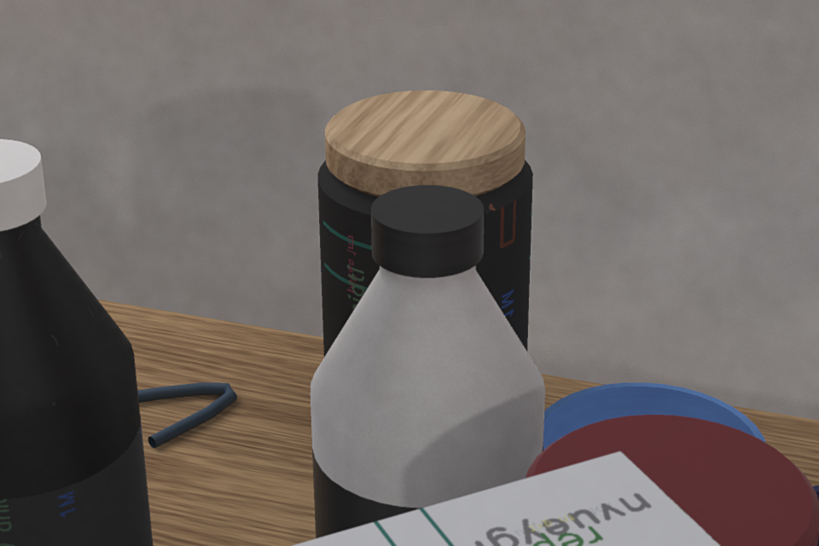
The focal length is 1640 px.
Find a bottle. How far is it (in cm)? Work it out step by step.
Position in the image: (421, 374)
Opposite edges: (321, 363), (529, 355)
Size in the image = sqrt((529 - 321)^2 + (363 - 355)^2) = 208 px
Real size ≈ 5.8 cm
Depth = focal length * real size / size in the image = 1640 * 5.8 / 208 = 45.7 cm
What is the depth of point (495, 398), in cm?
43.7
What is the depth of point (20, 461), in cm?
42.1
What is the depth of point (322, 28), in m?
0.886
